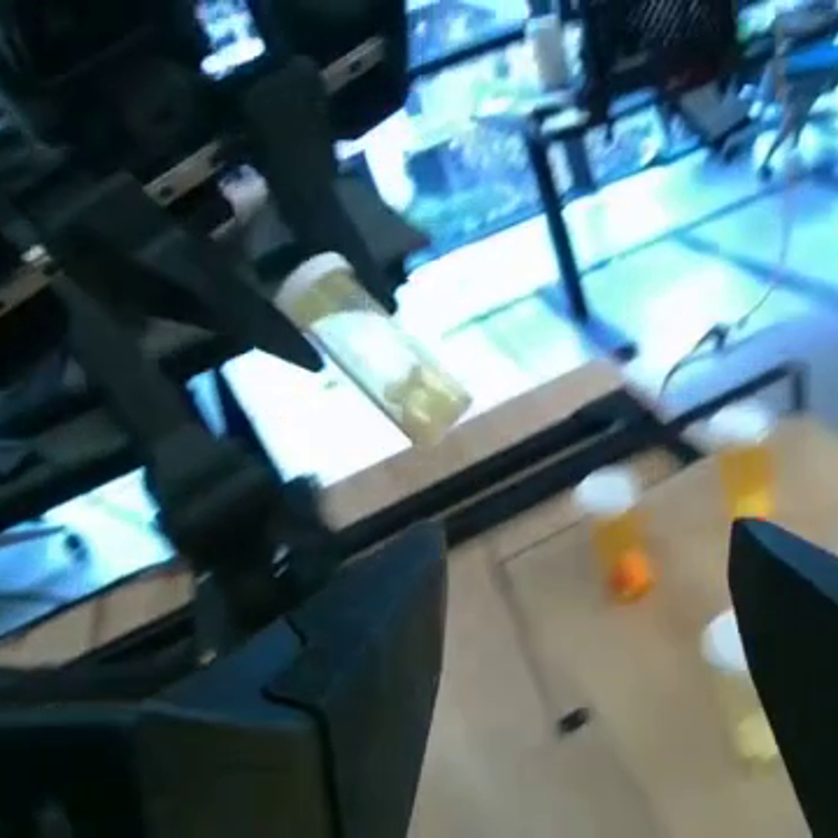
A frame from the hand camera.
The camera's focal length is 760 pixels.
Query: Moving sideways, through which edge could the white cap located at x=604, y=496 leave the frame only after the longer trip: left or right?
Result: left
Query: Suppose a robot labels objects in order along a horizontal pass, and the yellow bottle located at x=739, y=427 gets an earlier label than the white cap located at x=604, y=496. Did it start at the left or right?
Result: right
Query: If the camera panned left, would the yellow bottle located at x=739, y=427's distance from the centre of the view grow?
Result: yes
